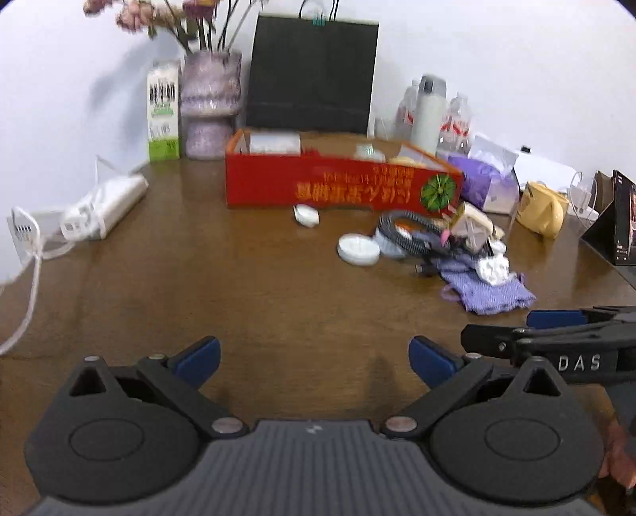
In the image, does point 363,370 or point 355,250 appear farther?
point 355,250

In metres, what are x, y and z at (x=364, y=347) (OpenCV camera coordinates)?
(0.032, 0.054, 0.188)

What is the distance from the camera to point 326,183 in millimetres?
352

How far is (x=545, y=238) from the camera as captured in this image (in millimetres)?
402

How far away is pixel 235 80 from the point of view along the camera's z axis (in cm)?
50.9

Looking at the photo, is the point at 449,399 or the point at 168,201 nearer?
the point at 449,399

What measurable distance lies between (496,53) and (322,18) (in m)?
0.503

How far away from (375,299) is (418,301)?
0.038 meters

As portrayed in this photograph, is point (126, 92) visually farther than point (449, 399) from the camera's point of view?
Yes

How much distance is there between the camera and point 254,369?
16.5cm

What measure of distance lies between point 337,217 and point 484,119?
648mm

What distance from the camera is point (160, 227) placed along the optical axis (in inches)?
11.89

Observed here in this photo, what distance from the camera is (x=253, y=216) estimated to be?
339mm

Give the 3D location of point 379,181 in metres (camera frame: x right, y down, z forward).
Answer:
(0.080, -0.106, 0.360)

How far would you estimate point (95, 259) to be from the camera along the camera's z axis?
0.238 metres

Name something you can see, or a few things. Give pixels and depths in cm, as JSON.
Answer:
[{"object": "red box", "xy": [342, 185], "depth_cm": 35.6}, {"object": "beige plug adapter", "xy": [471, 228], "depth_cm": 29.8}, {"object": "round white puck", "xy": [358, 248], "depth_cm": 27.9}, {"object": "purple knit pouch", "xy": [487, 292], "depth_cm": 24.0}, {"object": "brown table", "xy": [198, 286], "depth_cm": 22.4}, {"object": "white crumpled wad", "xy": [493, 270], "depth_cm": 25.0}]

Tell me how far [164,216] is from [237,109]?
339 millimetres

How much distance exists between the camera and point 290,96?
52.6 centimetres
